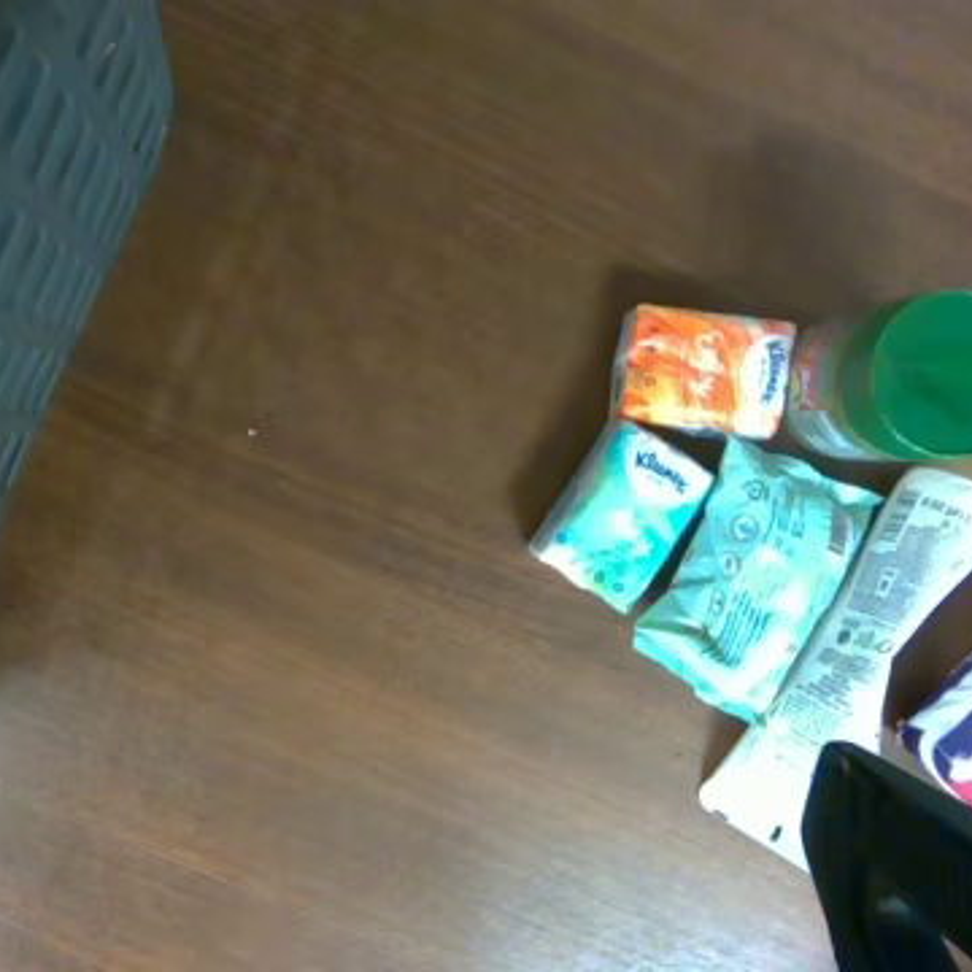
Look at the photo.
> Does the small green packet at (730, 625) sit on the left-hand side of the gripper in this picture? Write 1 for yes and 0 for no.
0
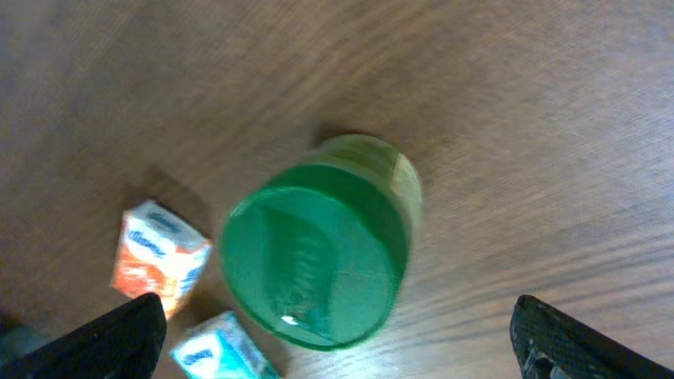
> Does the orange pack at (164, 248) sit on the left-hand side of the gripper in this picture? Write 1 for yes and 0 for no.
1
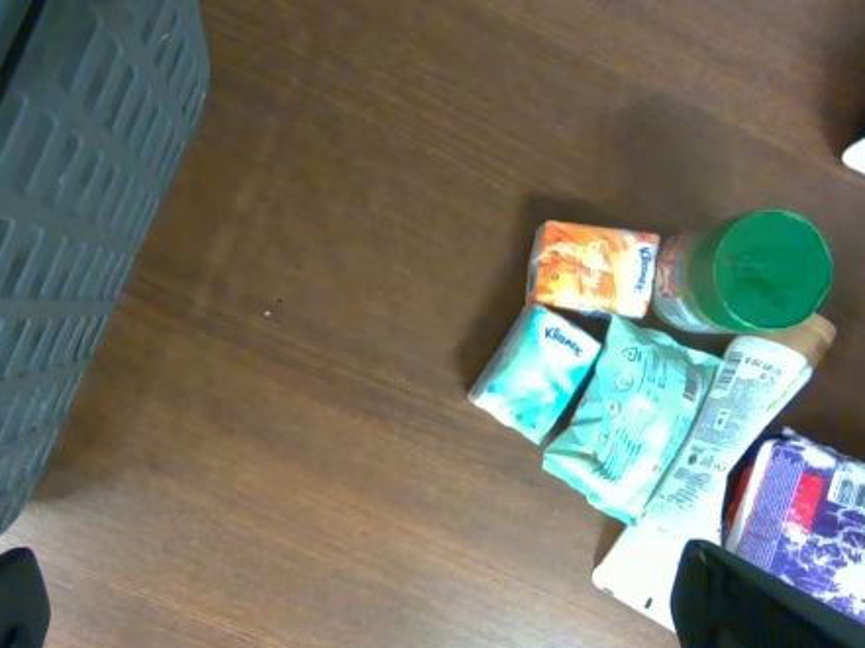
> Does the crinkled packet at (618, 444) sit on the left-hand side of the gripper in this picture? Write 1 for yes and 0 for no.
0
